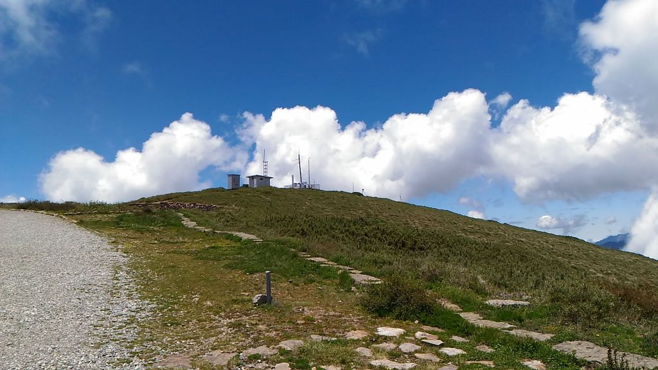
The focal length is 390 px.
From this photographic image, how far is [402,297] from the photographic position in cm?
1020

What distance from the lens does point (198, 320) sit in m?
9.45

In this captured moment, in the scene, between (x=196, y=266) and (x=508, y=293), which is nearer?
(x=508, y=293)

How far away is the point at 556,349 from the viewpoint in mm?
7016

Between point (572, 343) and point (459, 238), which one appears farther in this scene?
point (459, 238)

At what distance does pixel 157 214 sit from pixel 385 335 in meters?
32.2

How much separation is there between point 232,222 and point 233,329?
24.9 meters

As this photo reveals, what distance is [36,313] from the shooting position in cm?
988

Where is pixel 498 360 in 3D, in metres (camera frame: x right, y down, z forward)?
(2.93, 3.03, 6.73)

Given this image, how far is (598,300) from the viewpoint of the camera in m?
9.79

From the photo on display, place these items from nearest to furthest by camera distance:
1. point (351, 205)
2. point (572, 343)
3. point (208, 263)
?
point (572, 343) < point (208, 263) < point (351, 205)

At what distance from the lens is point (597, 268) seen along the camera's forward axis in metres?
36.3

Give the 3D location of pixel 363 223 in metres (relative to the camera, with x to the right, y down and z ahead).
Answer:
(3.49, 3.94, 39.44)

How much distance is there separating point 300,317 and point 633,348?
265 inches

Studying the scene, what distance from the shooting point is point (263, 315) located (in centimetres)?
984

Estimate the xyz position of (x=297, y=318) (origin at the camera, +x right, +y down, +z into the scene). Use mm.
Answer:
(-775, 3315, 9664)

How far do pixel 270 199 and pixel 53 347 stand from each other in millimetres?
52386

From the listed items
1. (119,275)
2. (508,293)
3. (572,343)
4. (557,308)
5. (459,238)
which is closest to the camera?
(572,343)

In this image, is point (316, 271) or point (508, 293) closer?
point (508, 293)

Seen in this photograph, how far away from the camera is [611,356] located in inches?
246

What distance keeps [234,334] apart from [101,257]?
1227 cm

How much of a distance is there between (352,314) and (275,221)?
24.3 meters

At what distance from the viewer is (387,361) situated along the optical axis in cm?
681
